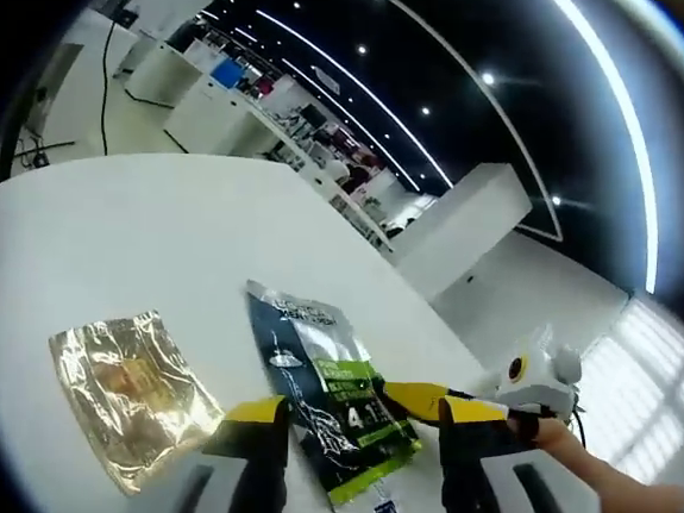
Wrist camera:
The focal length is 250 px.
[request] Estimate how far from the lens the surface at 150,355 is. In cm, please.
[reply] 7.3 centimetres or so.
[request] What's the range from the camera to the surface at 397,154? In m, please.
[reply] It's 5.208 metres away.
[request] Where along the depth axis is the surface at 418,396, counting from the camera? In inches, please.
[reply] That's 6.4 inches.
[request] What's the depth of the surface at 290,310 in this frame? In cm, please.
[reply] It's 18.1 centimetres away.
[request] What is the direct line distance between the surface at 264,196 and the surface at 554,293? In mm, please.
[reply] 3271 millimetres or so.
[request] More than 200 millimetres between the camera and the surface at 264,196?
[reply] yes
